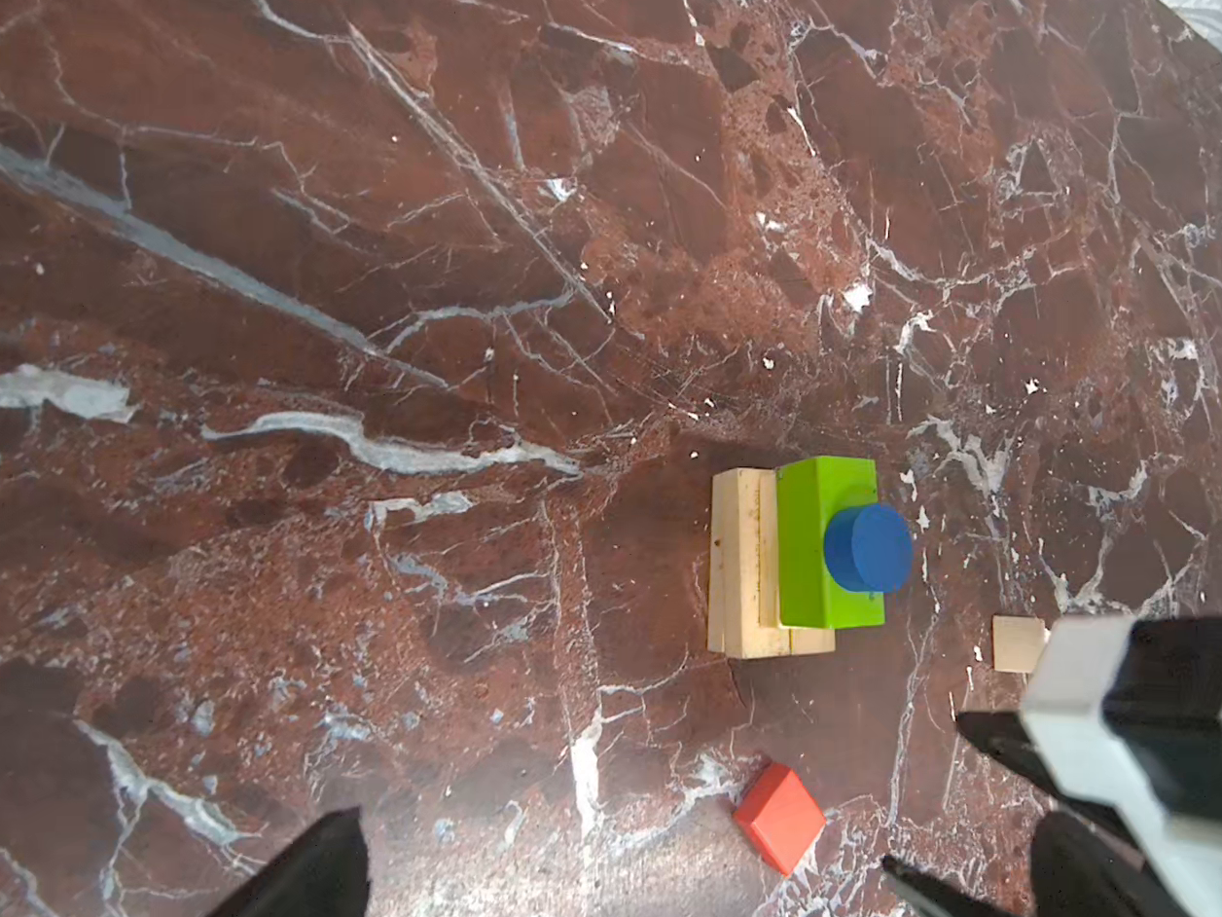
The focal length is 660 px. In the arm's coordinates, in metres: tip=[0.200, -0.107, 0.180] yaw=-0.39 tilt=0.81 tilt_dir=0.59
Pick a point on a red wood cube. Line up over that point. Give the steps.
Red wood cube: at (777, 816)
Going straight down, the gripper lands at: (455, 707)
Error right in the image ≈ 0.136 m
Error up in the image ≈ -0.051 m
Image right, in the arm's axes = (cos(yaw), sin(yaw)) = (cos(-0.39), sin(-0.39)) = (0.925, -0.380)
Image up, in the arm's axes = (-sin(yaw), cos(yaw)) = (0.380, 0.925)
Move = error right * image right + error up * image up = 0.136 * (0.925, -0.380) + (-0.051) * (0.380, 0.925) = (0.106, -0.099) m
Goal = tip + move = (0.200, -0.107) + (0.106, -0.099) = (0.306, -0.206) m
Length of the move = sqrt(0.106^2 + (-0.099)^2) = 0.145 m
Lined up before moving (within 0.02 m)? 0.145 >= 0.02, so no
